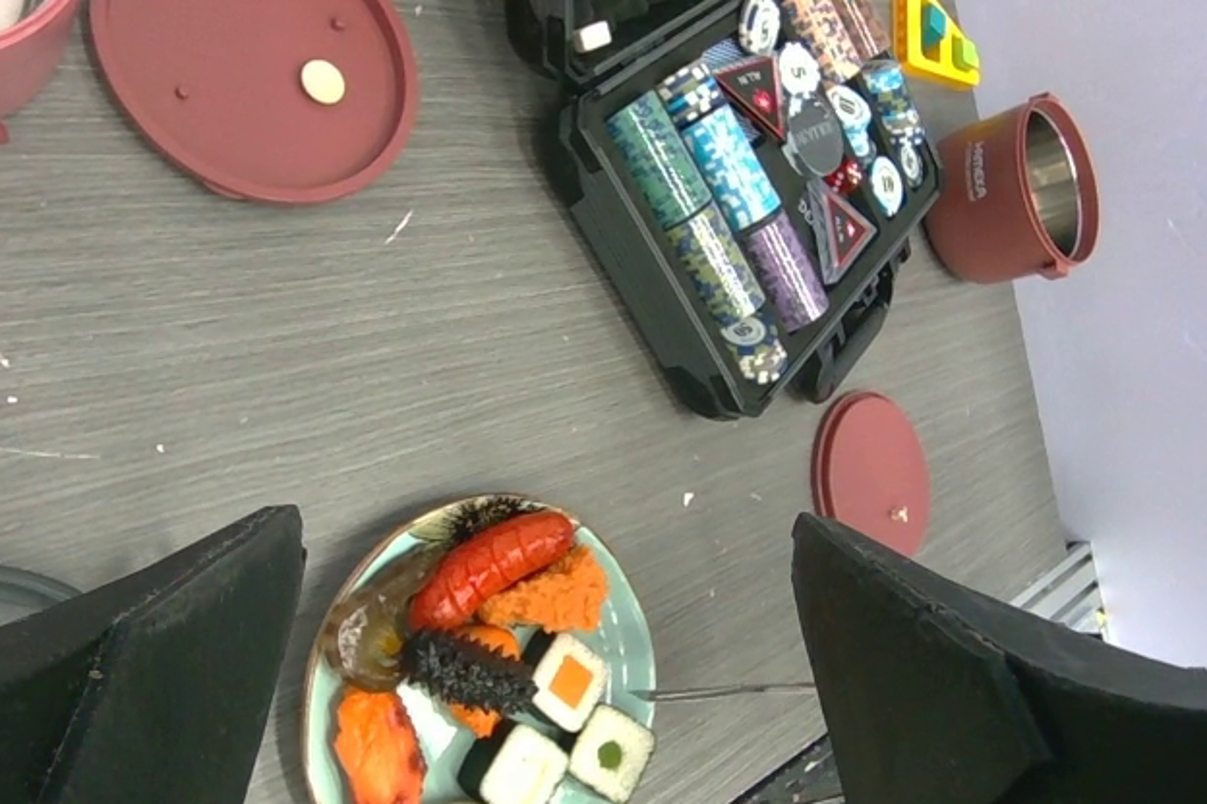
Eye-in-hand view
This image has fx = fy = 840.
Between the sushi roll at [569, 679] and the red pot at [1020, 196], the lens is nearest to the sushi roll.
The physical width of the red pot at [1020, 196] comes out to sixteen centimetres.
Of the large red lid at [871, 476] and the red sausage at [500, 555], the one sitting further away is the large red lid.
